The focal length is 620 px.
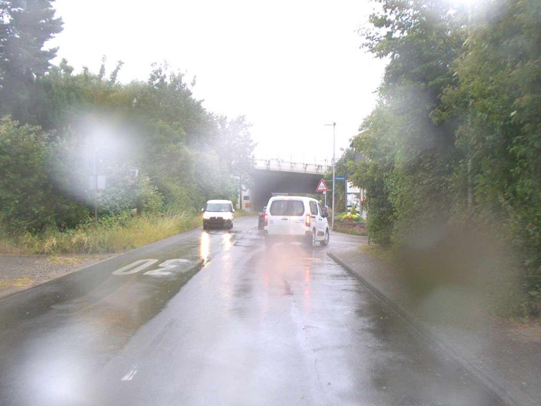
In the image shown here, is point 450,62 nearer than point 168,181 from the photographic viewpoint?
Yes

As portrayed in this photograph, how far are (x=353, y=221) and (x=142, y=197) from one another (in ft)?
48.9

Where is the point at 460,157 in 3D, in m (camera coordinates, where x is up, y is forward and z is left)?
(0.82, 11.58, -3.56)

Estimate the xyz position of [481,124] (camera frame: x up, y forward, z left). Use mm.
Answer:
(1028, 8476, -2912)

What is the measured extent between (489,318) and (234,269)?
801cm

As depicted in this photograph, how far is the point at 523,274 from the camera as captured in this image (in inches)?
303

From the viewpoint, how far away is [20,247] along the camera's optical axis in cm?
1776

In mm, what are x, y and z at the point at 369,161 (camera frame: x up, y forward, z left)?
(1158, 17975, -2883)

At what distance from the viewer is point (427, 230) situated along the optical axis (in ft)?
39.9

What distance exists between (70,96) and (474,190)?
2628 centimetres

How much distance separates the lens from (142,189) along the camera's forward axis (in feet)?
101

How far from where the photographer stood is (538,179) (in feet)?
24.9

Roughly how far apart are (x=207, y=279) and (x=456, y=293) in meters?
5.25

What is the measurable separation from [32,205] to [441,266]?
41.6ft

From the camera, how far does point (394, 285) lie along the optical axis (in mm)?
10635

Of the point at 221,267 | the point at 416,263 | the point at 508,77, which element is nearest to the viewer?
the point at 508,77

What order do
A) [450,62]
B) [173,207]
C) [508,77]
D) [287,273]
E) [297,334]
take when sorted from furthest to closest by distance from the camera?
[173,207], [287,273], [450,62], [508,77], [297,334]

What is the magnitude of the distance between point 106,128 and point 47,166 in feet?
33.7

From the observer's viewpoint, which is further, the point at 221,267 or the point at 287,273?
the point at 287,273

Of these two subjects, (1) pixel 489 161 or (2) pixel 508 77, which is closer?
(2) pixel 508 77

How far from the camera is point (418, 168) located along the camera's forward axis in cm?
1322

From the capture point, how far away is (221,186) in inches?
3066

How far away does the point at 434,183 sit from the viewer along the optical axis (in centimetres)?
1256
